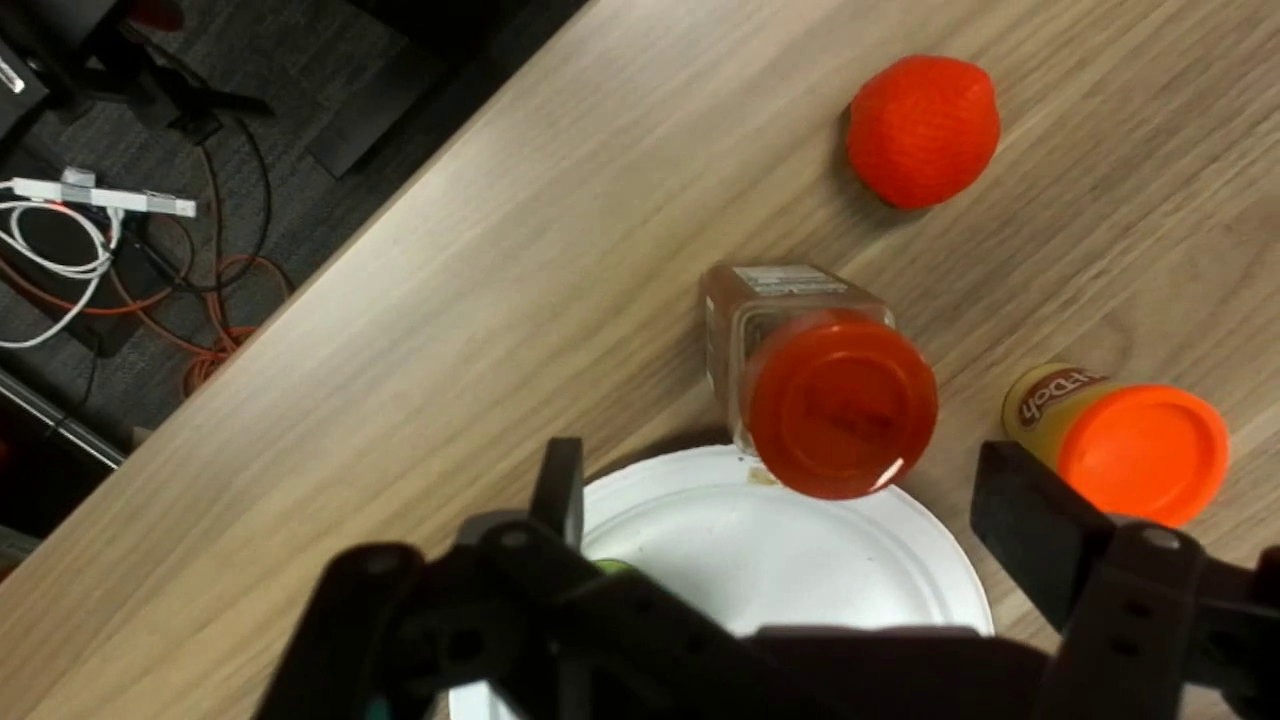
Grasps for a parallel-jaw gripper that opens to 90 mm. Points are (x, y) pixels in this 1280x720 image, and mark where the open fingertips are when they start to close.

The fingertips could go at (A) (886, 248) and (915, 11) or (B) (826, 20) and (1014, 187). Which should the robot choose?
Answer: B

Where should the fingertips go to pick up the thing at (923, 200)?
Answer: [[800, 62], [996, 203]]

